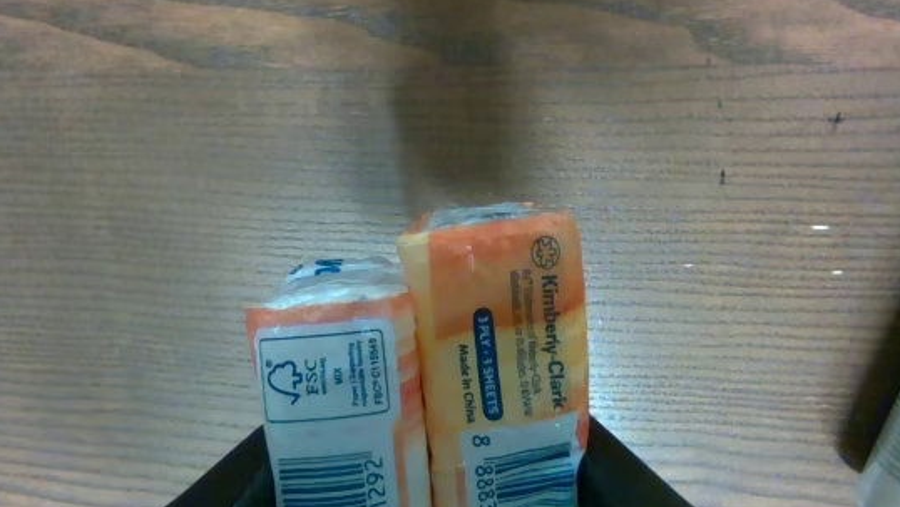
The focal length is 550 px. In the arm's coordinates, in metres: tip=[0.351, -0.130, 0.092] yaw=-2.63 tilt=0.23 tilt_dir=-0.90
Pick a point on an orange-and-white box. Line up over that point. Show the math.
Orange-and-white box: at (330, 332)
Where the gripper would land: (419, 432)
Offset right in the image ≈ -0.011 m
Offset up in the image ≈ 0.027 m
Image right, in the arm's axes = (cos(yaw), sin(yaw)) = (cos(-2.63), sin(-2.63)) = (-0.872, -0.490)
Image up, in the arm's axes = (-sin(yaw), cos(yaw)) = (0.490, -0.872)
Move = offset right * image right + offset up * image up = -0.011 * (-0.872, -0.490) + 0.027 * (0.490, -0.872) = (0.023, -0.018) m
Goal = tip + move = (0.351, -0.130) + (0.023, -0.018) = (0.374, -0.148) m
Distance to move = sqrt(0.023^2 + (-0.018)^2) = 0.029 m
Lined up to begin with (within 0.02 m)? 0.029 >= 0.02, so no
